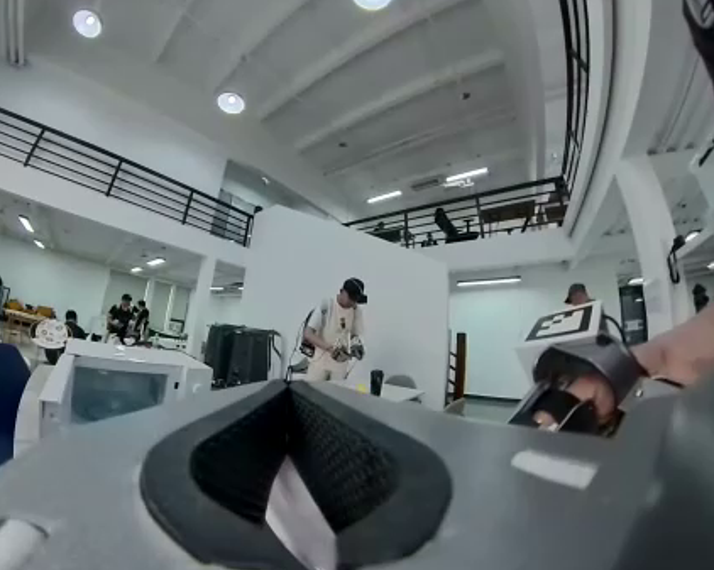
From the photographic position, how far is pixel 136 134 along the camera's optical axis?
9.610 feet

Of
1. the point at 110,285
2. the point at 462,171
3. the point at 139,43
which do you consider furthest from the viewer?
the point at 462,171

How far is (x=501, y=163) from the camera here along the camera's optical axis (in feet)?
19.986

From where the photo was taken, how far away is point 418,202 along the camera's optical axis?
24.436 ft

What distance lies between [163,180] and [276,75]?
9.834 ft

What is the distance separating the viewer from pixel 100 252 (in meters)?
3.590

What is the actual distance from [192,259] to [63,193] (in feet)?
8.528

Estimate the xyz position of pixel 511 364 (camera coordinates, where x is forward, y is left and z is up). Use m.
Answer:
(4.630, -2.924, -1.494)

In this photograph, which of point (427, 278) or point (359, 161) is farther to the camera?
point (359, 161)

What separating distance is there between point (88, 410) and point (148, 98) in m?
5.446

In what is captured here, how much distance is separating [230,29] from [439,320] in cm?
549.0

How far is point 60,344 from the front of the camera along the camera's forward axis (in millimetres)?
1636

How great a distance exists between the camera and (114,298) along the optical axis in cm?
425.1

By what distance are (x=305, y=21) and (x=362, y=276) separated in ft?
14.016

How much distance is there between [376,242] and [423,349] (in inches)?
57.25

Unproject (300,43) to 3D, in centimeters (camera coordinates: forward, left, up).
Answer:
(324.3, 74.0, 419.2)

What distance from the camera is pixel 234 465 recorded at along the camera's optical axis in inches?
2.72

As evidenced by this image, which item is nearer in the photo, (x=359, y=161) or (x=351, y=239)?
(x=351, y=239)

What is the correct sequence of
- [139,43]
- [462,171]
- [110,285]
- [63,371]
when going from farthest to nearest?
[462,171], [110,285], [139,43], [63,371]

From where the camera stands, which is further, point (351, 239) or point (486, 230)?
point (486, 230)

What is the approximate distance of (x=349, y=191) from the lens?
7.423 meters

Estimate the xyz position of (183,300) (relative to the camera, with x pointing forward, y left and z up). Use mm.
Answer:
(5491, 4327, -478)

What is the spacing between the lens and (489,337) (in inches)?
193.49
